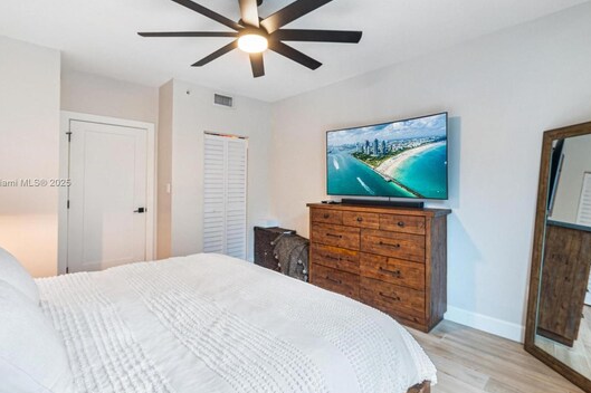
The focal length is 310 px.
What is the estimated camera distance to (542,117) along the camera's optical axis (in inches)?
95.5

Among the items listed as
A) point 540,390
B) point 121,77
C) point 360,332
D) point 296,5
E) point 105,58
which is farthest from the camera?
point 121,77

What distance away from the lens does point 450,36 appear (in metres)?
2.67

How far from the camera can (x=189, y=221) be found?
12.8 feet

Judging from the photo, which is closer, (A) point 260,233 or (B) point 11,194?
(B) point 11,194

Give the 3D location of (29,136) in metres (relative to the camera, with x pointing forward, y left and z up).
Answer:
(2.73, 2.47, 0.56)

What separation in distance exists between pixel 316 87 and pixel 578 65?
8.43 ft

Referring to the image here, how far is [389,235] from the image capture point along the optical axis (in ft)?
9.34

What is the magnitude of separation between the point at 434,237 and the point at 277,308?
1749 millimetres

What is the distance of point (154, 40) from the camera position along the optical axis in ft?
8.91

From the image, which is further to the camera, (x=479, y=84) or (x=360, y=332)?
(x=479, y=84)

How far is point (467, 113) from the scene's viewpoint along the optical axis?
2.81 meters

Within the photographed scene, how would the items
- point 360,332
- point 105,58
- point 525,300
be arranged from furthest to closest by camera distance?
1. point 105,58
2. point 525,300
3. point 360,332

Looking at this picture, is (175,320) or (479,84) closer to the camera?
(175,320)

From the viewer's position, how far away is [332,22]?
242 cm

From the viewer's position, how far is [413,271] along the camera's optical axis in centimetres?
270

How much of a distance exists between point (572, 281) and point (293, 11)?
255 cm

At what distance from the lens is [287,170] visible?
454 centimetres

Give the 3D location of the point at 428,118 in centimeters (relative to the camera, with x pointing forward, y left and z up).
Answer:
(284, -122, 72)

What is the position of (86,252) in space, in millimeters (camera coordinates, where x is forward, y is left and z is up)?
(3571, 2480, -661)

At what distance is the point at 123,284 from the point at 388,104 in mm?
2980

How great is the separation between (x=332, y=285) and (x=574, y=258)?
6.44 feet

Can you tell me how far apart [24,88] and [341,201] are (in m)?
3.35
